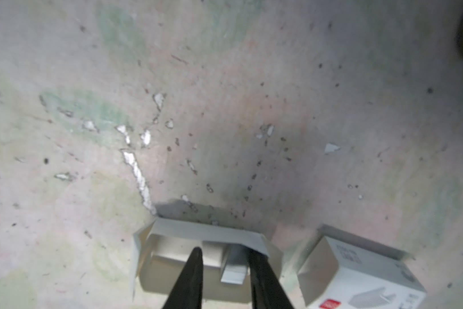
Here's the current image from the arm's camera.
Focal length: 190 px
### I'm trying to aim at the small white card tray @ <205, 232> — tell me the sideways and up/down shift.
Adjust 0.7 centimeters to the left and 1.2 centimeters up.

